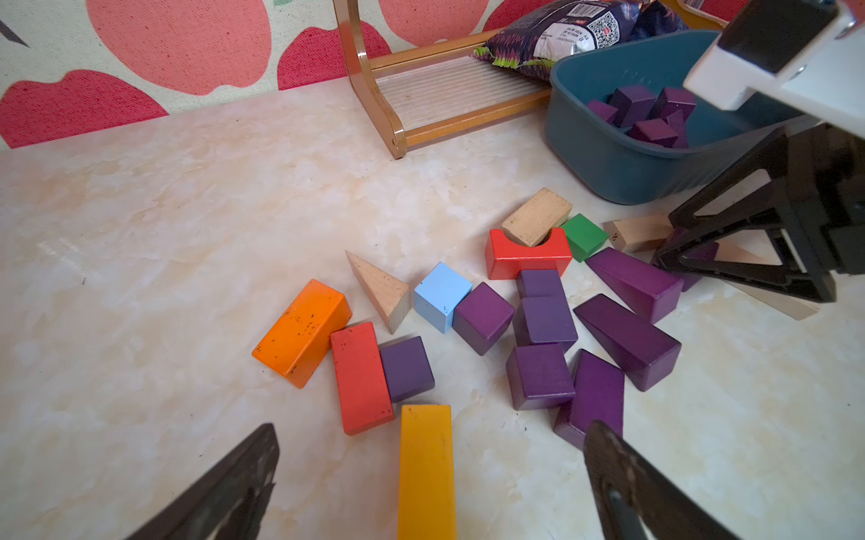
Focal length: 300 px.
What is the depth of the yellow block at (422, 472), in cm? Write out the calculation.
Physical size ≈ 2.8 cm
Edges: (400, 472), (453, 472)
Size in pixels = 453 − 400 = 53 px
Depth = focal length × physical size / size in pixels = 300 × 2.8 / 53 = 15.8 cm
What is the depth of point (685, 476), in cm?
17.2
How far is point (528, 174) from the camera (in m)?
0.313
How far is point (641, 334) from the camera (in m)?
0.200
